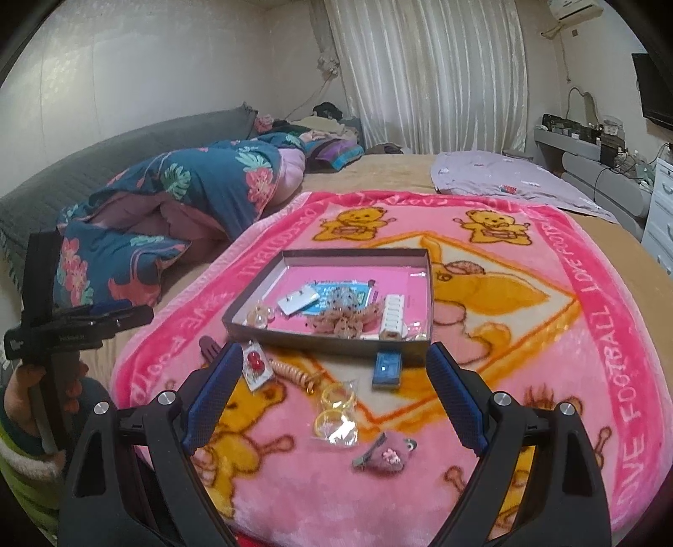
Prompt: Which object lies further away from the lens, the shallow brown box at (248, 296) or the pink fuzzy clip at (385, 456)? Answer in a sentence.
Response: As for the shallow brown box at (248, 296) and the pink fuzzy clip at (385, 456), the farther away is the shallow brown box.

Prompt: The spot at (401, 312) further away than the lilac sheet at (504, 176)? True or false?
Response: false

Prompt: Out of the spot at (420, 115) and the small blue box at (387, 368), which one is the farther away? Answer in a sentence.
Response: As for the spot at (420, 115) and the small blue box at (387, 368), the farther away is the spot at (420, 115).

